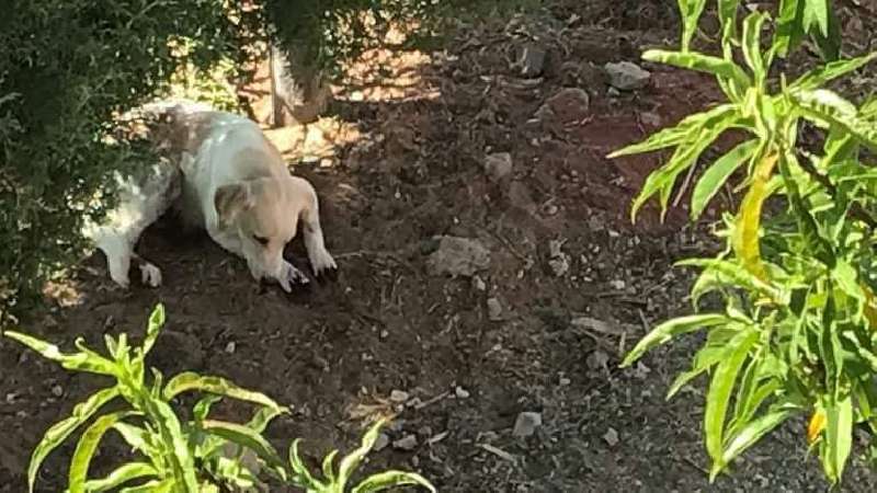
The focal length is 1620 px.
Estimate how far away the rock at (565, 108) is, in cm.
465.6
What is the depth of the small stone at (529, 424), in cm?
366.2
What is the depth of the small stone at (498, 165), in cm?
436.3
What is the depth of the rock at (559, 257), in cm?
414.5
